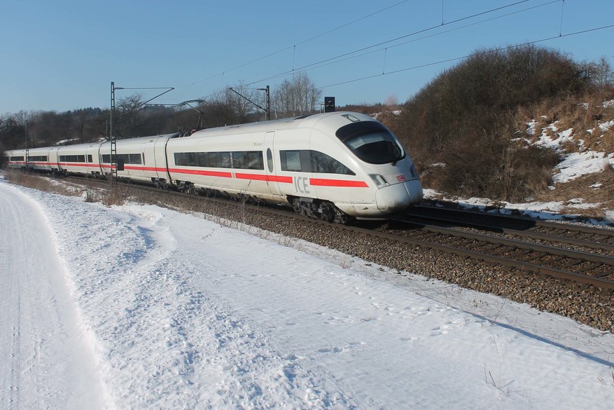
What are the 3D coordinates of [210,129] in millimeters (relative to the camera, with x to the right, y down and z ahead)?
(-3881, -3056, 19653)

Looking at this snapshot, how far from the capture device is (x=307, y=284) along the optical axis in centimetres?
732

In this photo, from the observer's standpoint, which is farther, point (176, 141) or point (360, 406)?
point (176, 141)

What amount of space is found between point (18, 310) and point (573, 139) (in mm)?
20326

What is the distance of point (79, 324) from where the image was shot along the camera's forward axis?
5.85 m

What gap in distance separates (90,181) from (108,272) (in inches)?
1145

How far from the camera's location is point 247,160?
15.8m

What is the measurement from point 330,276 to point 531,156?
14.5 m

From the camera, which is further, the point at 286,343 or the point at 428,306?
the point at 428,306

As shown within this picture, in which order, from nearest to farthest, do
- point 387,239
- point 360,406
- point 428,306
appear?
point 360,406 < point 428,306 < point 387,239

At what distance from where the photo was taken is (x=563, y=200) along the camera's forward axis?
15.9m

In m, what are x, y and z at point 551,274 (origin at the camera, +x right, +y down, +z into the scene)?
(3.93, 1.11, 7.75)

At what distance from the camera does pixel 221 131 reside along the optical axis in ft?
59.2

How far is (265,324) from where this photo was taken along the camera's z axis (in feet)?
18.0

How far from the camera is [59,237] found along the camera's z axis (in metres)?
11.5

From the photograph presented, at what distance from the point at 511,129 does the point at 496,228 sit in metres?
12.6

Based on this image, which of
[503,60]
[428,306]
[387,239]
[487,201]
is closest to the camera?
[428,306]

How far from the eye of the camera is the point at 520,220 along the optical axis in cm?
1276

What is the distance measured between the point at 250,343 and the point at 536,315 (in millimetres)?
3971

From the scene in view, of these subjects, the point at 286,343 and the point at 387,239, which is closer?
the point at 286,343

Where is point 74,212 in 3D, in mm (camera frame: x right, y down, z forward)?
(-7618, 212, 16323)

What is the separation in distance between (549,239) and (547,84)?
56.0 feet

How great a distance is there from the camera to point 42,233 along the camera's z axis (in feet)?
42.2
